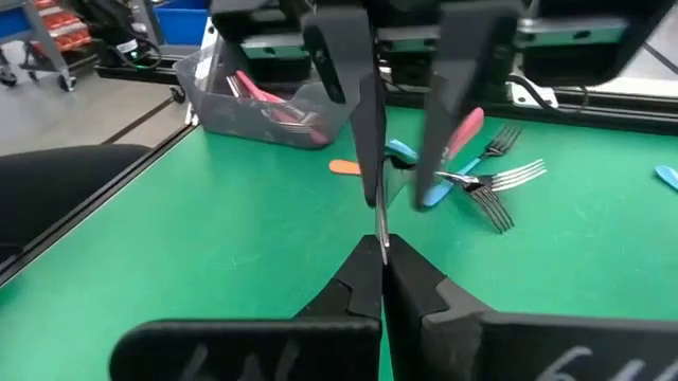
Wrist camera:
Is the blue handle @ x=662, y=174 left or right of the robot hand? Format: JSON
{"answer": "right"}
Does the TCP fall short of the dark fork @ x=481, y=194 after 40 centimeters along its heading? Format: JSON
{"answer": false}
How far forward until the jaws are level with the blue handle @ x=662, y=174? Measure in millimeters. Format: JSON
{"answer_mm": 227}
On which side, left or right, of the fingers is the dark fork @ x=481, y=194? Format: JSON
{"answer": "right"}
